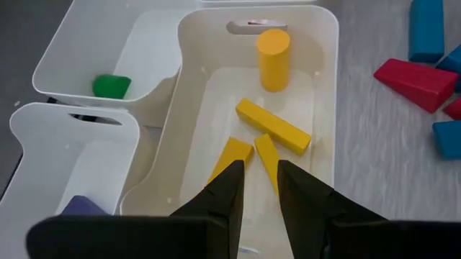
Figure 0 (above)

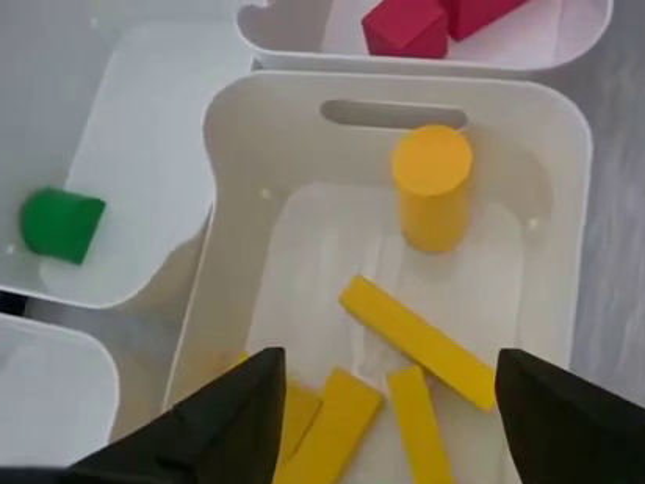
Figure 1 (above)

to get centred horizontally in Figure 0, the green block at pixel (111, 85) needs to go right.
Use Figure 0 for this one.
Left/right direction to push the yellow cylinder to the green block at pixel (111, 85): left.
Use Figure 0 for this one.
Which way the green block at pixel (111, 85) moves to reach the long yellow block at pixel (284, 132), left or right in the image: right.
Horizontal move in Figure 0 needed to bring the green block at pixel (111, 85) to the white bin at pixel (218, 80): right.
